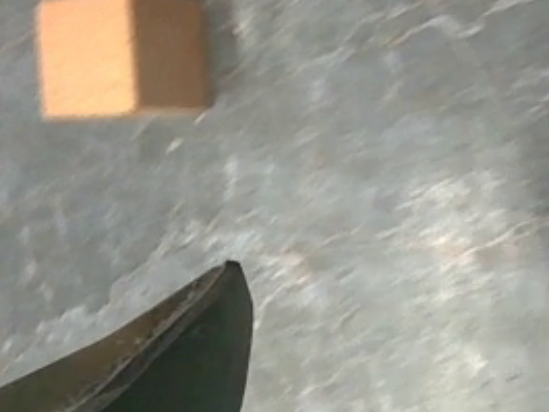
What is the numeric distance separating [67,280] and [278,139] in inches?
3.35

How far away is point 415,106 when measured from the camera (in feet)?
0.714

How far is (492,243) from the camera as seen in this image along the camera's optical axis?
0.210 metres

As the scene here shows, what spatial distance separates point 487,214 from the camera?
8.27 inches

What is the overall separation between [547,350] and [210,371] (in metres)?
0.107

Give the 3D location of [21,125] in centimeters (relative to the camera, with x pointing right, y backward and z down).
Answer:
(-7.4, -28.8, -2.5)

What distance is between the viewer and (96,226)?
0.905 feet

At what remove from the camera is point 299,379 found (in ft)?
0.796

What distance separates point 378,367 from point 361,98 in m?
0.069

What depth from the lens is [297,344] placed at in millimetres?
242

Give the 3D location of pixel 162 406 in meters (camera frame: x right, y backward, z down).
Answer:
(-0.012, -0.108, 0.023)

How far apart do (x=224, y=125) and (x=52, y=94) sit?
0.142ft

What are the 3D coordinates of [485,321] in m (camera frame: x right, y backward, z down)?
(0.051, -0.213, 0.028)

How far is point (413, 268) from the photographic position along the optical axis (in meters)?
0.222

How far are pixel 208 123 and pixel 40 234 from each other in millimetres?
70

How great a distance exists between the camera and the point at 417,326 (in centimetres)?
22.3

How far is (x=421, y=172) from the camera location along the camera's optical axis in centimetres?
21.8
